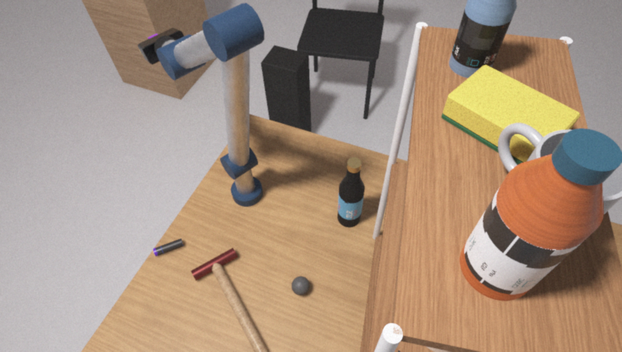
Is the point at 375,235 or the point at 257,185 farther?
the point at 257,185

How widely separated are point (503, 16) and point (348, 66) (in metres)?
2.46

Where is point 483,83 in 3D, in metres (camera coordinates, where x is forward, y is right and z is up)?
(0.428, 0.179, 0.096)

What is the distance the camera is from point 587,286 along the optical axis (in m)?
0.33

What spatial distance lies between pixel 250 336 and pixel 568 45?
767 mm

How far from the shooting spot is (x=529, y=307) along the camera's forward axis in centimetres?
32.4

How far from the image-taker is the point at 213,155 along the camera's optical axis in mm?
2365

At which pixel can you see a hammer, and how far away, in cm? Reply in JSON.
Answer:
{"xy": [231, 295], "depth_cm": 92.5}

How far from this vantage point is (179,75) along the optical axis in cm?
77.6

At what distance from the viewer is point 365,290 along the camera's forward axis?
951 mm

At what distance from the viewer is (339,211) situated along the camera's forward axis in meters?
1.01

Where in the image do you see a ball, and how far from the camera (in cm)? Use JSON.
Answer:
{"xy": [300, 285], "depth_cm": 91.9}

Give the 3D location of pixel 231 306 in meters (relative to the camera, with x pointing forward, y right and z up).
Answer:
(0.918, -0.178, -0.291)

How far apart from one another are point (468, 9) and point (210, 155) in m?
2.08

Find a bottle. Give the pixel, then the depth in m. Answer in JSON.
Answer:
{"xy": [540, 215], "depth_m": 0.242}

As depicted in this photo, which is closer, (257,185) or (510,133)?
(510,133)

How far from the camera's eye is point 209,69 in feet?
9.25

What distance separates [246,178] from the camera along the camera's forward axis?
1.02 metres

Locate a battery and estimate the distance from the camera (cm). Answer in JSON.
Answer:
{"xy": [168, 247], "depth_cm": 100.7}

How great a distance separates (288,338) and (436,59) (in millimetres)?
662

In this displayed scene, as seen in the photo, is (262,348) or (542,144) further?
(262,348)
